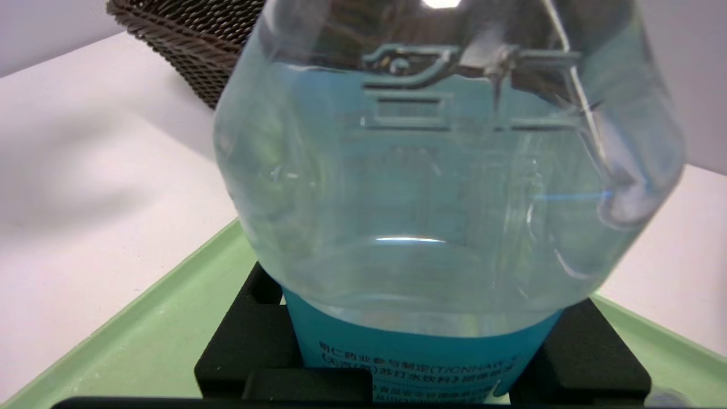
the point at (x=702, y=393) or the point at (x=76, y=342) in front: point at (x=702, y=393)
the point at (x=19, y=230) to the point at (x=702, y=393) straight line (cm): 44.0
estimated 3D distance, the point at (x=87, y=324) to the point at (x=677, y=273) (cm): 35.9
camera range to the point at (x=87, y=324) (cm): 21.9
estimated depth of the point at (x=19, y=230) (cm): 27.5
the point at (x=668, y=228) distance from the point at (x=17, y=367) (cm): 40.9
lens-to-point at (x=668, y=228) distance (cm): 24.8
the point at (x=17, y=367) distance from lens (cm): 20.4
